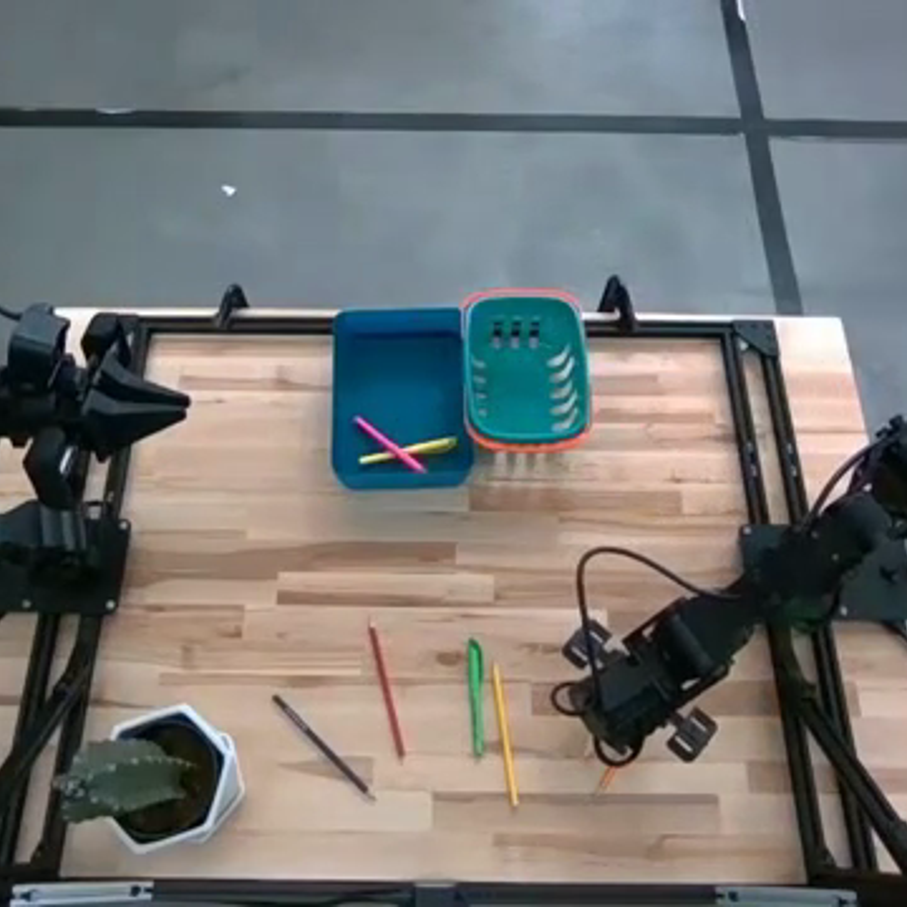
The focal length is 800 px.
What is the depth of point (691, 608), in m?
0.731
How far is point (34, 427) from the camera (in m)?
0.645
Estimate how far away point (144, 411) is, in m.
0.650
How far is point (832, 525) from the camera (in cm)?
66.3
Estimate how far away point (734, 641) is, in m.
0.711
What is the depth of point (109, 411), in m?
0.639
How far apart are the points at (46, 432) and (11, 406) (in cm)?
6.1
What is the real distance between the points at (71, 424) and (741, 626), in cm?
59.0
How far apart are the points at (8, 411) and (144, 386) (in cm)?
10.5
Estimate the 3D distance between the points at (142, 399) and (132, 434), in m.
0.033
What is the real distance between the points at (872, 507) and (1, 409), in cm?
70.5
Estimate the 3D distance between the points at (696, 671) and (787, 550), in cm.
13.7
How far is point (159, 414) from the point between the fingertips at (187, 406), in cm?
2.5
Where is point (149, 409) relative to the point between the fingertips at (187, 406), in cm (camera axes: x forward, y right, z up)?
-1.7, -2.6, -0.3
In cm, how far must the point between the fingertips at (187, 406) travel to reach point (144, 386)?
3.9
